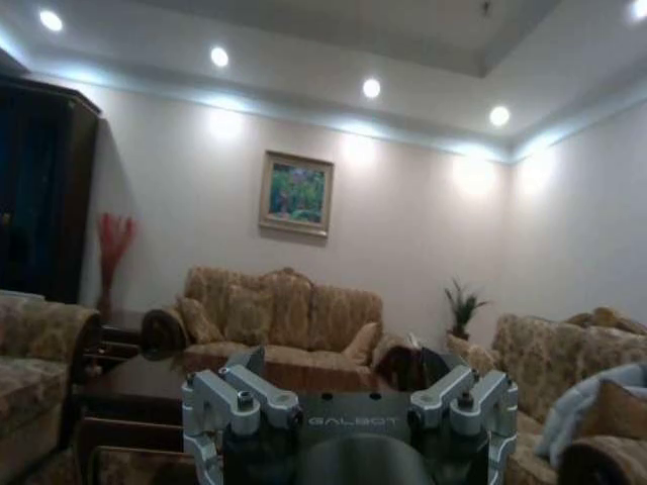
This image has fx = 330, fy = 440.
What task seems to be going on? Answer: No clear task is visible; the empty gripper is just facing a living room.
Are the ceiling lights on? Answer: Yes, they are on.
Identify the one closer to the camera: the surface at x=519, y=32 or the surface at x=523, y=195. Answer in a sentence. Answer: Of the surface at x=519, y=32 and the surface at x=523, y=195, the lower depth value goes to the surface at x=519, y=32.
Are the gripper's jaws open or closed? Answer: They are open.
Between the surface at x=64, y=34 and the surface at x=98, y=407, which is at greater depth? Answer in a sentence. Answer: Of the surface at x=64, y=34 and the surface at x=98, y=407, the one farther from the camera is the surface at x=64, y=34.
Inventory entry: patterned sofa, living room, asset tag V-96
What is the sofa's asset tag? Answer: The sofa's asset tag is V-96.
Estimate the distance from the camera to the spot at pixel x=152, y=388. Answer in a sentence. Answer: The scene depth at the spot at pixel x=152, y=388 is 1.61 m.
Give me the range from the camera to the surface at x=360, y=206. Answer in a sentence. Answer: The scene depth at the surface at x=360, y=206 is 3.79 m.
